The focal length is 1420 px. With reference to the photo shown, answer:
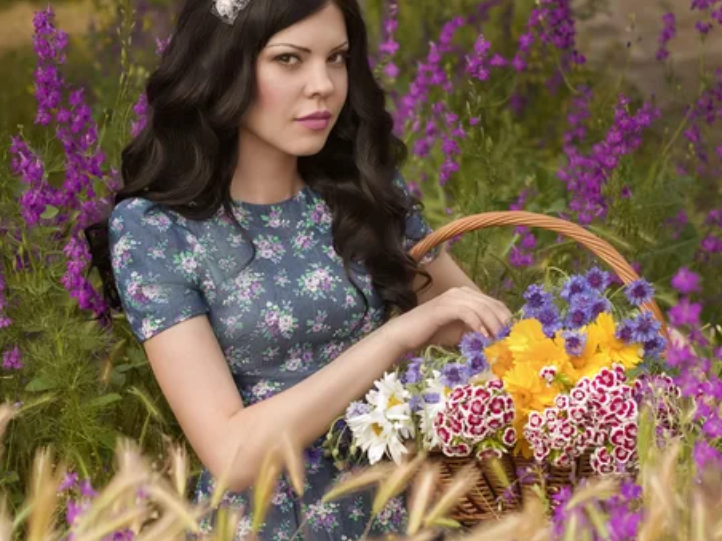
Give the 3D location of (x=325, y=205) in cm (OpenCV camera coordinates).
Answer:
(-8, -15, 317)

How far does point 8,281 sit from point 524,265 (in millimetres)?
1450

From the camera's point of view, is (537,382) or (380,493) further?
(537,382)

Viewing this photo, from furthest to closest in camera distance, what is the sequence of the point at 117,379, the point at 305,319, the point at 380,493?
1. the point at 117,379
2. the point at 305,319
3. the point at 380,493

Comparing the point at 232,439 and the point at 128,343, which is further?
the point at 128,343

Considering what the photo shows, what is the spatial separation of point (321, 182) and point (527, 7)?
18.5ft

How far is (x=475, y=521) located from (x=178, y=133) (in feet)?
3.46

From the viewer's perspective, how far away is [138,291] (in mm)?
2854

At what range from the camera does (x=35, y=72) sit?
11.7 ft

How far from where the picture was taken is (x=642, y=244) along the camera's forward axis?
14.1 ft

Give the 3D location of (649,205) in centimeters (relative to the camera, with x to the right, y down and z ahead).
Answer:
(90, -20, 447)

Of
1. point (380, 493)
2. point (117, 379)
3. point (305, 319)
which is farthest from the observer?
point (117, 379)

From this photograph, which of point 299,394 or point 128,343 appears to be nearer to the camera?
point 299,394

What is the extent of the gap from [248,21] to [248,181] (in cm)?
37

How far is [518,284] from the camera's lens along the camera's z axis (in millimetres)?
3915

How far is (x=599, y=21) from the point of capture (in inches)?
531

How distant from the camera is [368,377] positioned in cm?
271

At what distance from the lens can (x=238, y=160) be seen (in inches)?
121

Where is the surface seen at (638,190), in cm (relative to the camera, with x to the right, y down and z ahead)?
(88, -25, 455)

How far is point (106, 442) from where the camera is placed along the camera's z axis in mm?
3424

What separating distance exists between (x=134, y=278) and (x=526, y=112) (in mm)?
3510

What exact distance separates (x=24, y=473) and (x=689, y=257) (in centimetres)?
229

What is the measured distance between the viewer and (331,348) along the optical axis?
3.06 metres
